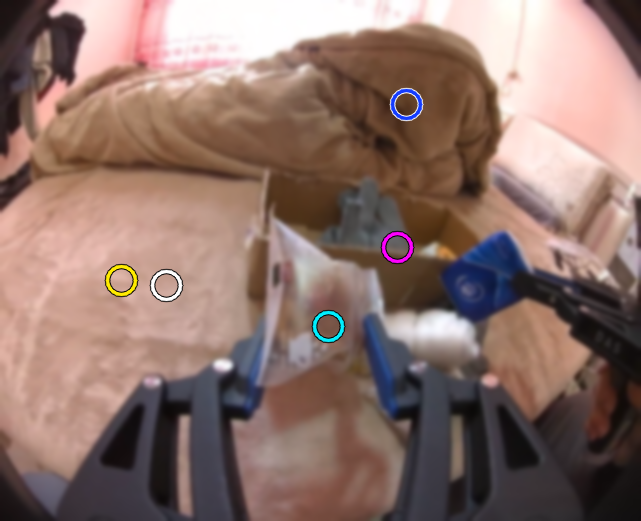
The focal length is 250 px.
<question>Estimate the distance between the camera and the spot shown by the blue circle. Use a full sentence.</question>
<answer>The estimated depth of the spot shown by the blue circle from the camera is 0.341 m.</answer>
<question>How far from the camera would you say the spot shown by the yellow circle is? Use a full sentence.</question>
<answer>The picture puts the spot shown by the yellow circle at a depth of 0.173 m.</answer>
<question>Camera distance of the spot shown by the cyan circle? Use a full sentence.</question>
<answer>The spot shown by the cyan circle appears at a camera distance of 0.098 m.</answer>
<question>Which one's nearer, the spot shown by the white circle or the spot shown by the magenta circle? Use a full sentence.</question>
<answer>Weighing the spot shown by the white circle against the spot shown by the magenta circle for camera distance, the nearer is the spot shown by the white circle.</answer>
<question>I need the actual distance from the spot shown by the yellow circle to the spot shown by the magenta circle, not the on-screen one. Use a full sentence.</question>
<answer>Measured in 3D, the distance from the spot shown by the yellow circle to the spot shown by the magenta circle is 0.273 m.</answer>
